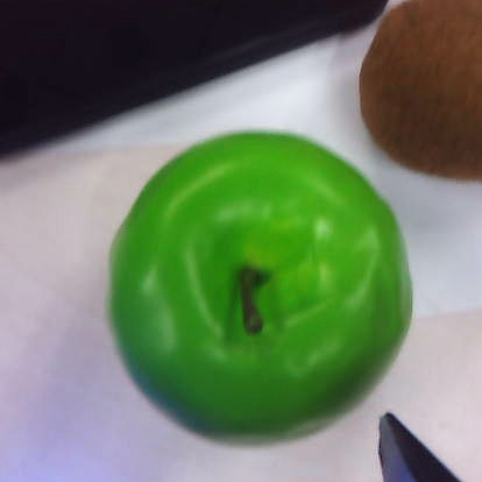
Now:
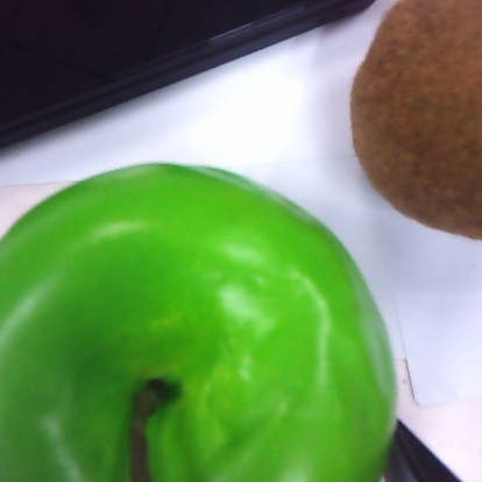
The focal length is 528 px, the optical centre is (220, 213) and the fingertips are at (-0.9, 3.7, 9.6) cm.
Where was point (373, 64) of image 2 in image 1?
[373, 50]
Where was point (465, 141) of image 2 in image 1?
[434, 96]
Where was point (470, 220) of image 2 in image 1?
[441, 157]
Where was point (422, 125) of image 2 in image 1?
[405, 87]
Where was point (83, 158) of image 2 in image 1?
[158, 131]
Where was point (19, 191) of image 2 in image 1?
[111, 154]
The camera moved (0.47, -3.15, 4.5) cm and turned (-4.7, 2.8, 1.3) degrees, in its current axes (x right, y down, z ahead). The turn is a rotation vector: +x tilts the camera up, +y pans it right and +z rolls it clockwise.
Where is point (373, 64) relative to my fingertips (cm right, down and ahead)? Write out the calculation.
In image 1: (373, 50)
Lens distortion: small
Corrected for the turn = (373, 50) rotated by (4.7, -2.8, -1.3) degrees = (345, 0)
Disparity in y = 0 - 64 = -64 px
Pixels from centre = 0 - 213 = -213 px
Depth = (focal length × move down - pixels from centre × move ahead) / disparity = (528 × (-3.15) - (-213) × 4.5) / (-64) = (-1663.2 - (-958.5)) / (-64) = -704.7 / (-64) = 11.0 cm
Right of the camera = (x - centre x) × depth / focal length = (373 - 220) × 11.0 / 528 = 3.2 cm
Down from the camera = (y - centre y) × depth / focal length = (64 - 213) × 11.0 / 528 = -3.1 cm
From the fingertips = (right, down, depth) - fingertips = (3.2, -3.1, 11.0) - (-0.9, 3.7, 9.6) = (4.1, -6.8, 1.4) cm
Between the fingers? no
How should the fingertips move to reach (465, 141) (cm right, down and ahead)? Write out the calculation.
In image 1: (434, 96)
Lens distortion: small
Corrected for the turn = (434, 96) rotated by (4.7, -2.8, -1.3) degrees = (406, 48)
Disparity in y = 48 - 141 = -93 px
Pixels from centre = 48 - 213 = -165 px
Depth = (focal length × move down - pixels from centre × move ahead) / disparity = (528 × (-3.15) - (-165) × 4.5) / (-93) = (-1663.2 - (-742.5)) / (-93) = -920.7 / (-93) = 9.9 cm
Right of the camera = (x - centre x) × depth / focal length = (465 - 220) × 9.9 / 528 = 4.6 cm
Down from the camera = (y - centre y) × depth / focal length = (141 - 213) × 9.9 / 528 = -1.4 cm
From the fingertips = (right, down, depth) - fingertips = (4.6, -1.4, 9.9) - (-0.9, 3.7, 9.6) = (5.5, -5.1, 0.3) cm
Between the fingers? no
